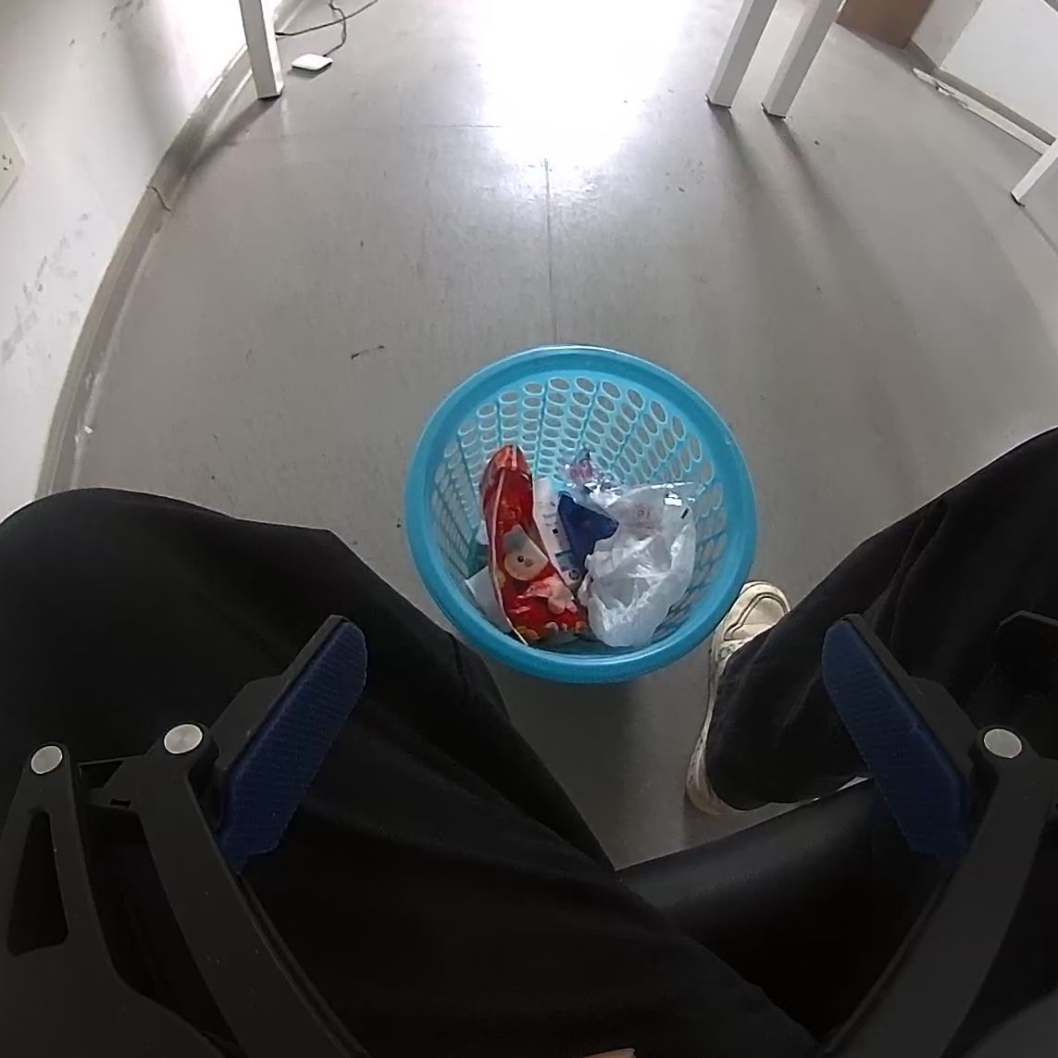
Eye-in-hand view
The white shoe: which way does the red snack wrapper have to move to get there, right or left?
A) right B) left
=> A
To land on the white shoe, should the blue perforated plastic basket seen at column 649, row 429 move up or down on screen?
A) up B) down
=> B
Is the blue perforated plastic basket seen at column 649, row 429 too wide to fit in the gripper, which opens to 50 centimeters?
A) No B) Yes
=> A
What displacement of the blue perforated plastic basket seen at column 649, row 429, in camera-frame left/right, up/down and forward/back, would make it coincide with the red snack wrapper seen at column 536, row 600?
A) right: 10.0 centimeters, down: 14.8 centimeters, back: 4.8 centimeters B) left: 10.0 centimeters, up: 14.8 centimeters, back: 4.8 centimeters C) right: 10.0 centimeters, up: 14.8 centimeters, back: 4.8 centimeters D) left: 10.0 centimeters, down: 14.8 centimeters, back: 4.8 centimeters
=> D
